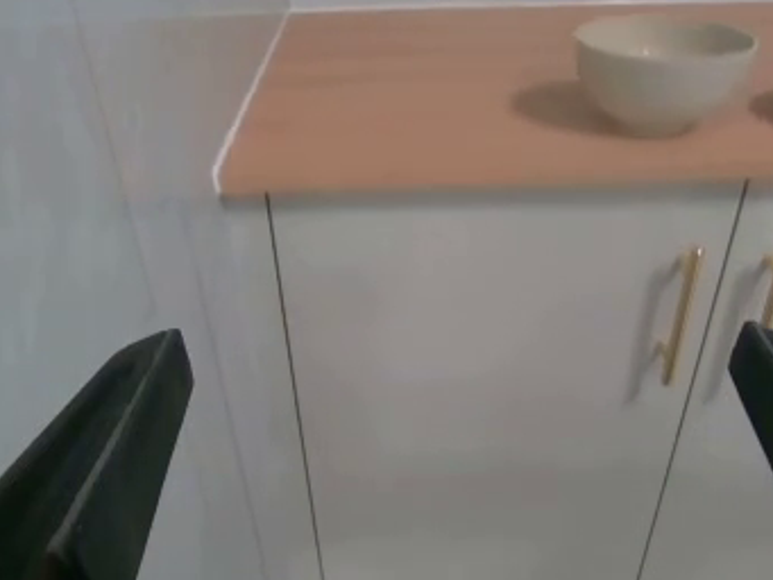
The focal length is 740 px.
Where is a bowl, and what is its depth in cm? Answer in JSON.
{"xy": [665, 71], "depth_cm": 53.5}
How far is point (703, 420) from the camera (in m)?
0.762
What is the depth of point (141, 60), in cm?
39.8
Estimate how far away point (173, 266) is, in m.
0.448
